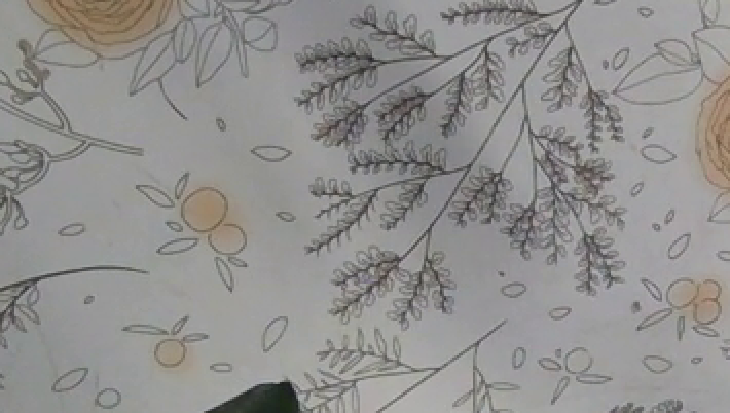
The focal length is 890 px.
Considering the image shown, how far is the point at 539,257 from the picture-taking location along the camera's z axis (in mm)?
250

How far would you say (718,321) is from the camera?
0.248m

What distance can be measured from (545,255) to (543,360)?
0.032 metres

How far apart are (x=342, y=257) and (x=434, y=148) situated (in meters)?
0.040

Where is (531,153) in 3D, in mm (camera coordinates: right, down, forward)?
(47, -15, 246)

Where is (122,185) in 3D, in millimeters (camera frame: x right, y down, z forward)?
(-63, -5, 258)

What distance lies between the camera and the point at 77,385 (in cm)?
26.8

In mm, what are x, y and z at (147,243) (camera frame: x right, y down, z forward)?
(-57, 11, 260)

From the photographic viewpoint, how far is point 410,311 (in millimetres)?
256

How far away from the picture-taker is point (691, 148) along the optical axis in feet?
0.793

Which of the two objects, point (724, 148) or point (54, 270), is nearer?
point (724, 148)

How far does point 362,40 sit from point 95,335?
11.1 cm

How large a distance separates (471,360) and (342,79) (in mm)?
87

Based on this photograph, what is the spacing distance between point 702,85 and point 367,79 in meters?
0.093

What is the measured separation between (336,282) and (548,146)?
71 millimetres

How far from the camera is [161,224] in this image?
25.9 cm

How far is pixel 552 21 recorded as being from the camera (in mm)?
241

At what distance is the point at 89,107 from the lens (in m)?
0.256

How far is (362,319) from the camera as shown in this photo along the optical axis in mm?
258
